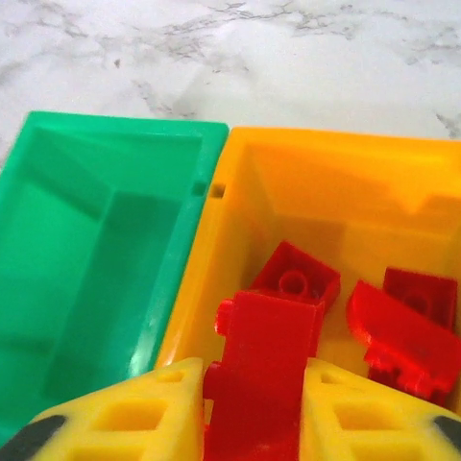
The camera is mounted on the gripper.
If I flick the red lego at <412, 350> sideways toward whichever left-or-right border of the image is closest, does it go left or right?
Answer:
right
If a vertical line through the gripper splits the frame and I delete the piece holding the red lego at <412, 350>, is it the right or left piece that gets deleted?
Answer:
right
